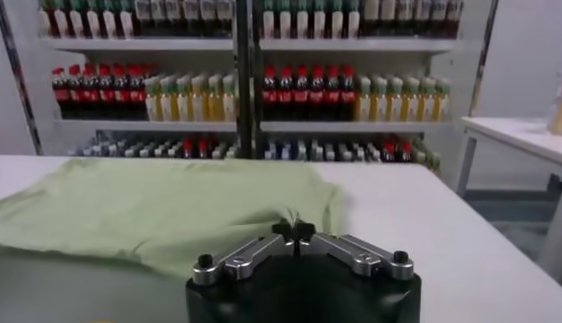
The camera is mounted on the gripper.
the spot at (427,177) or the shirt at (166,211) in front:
the shirt at (166,211)
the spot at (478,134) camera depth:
1108 millimetres
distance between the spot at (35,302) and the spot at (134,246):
102 millimetres
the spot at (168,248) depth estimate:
356 millimetres
